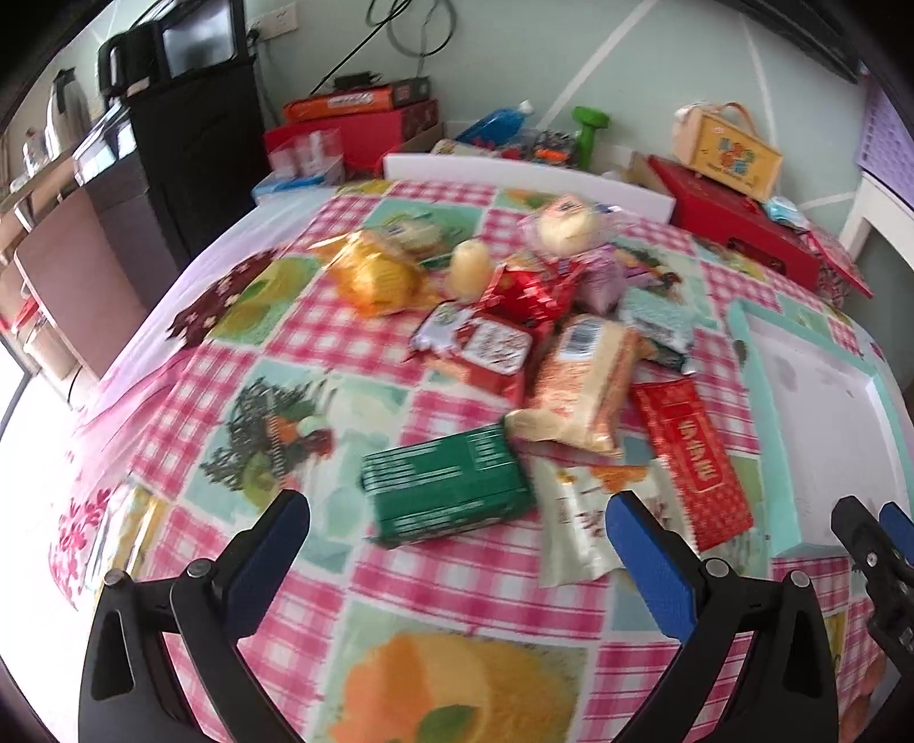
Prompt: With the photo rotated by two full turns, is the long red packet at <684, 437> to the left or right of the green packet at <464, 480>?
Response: Right.

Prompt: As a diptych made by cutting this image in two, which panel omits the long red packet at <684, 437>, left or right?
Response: Left.

